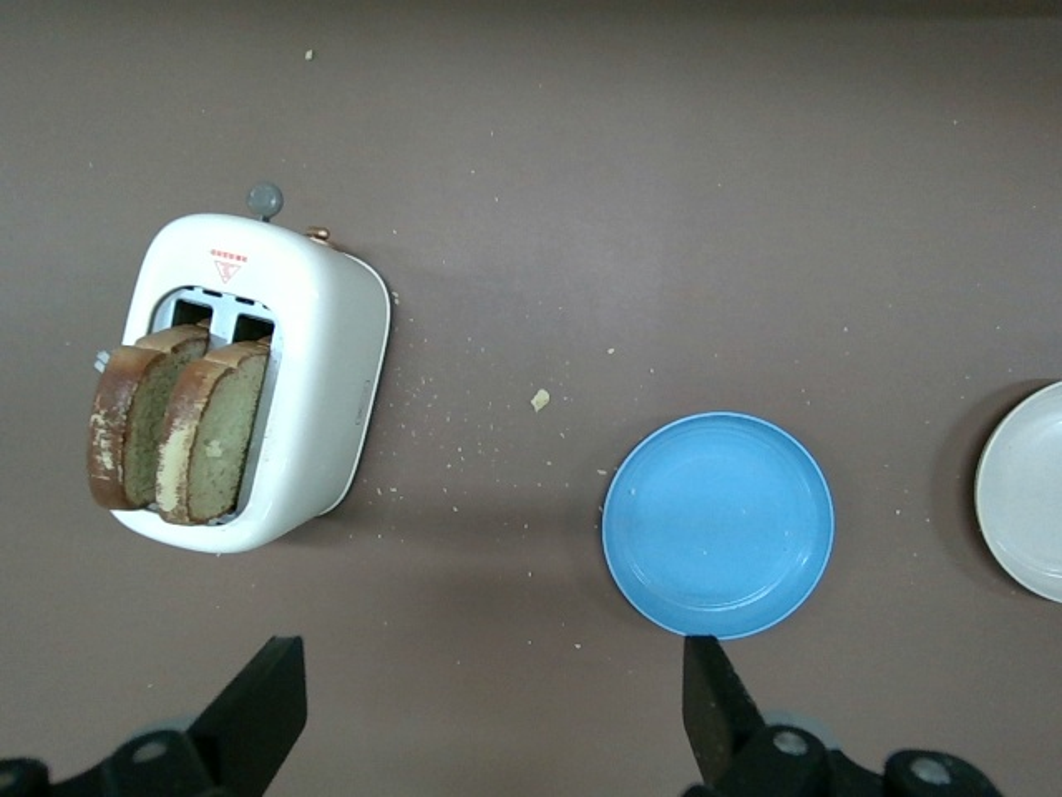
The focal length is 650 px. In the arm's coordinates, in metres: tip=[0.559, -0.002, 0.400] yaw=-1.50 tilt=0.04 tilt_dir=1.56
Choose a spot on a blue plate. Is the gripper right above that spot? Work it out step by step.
Blue plate: at (717, 530)
Going straight down, the gripper lands at: (542, 436)
Error right in the picture ≈ 0.153 m
Error up in the picture ≈ -0.085 m
Picture right, in the arm's axes = (cos(yaw), sin(yaw)) = (cos(-1.50), sin(-1.50)) = (0.071, -0.997)
Picture up, in the arm's axes = (-sin(yaw), cos(yaw)) = (0.997, 0.071)
Move = error right × picture right + error up × picture up = 0.153 × (0.071, -0.997) + (-0.085) × (0.997, 0.071) = (-0.074, -0.159) m
New position = tip + move = (0.559, -0.002) + (-0.074, -0.159) = (0.485, -0.161) m
Length of the move = √((-0.074)² + (-0.159)²) = 0.175 m
Lined up (within 0.02 m)? 0.175 ≥ 0.02, so no
